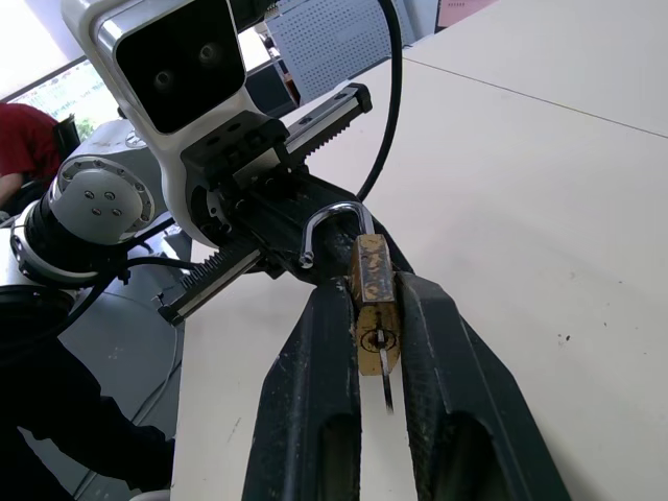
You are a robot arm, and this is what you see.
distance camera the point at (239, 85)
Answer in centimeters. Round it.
15
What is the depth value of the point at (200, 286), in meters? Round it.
0.15
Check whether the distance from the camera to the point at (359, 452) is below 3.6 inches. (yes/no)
yes
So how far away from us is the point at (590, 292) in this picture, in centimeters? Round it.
21
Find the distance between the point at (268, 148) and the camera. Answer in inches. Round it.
6
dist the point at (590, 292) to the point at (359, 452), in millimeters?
191
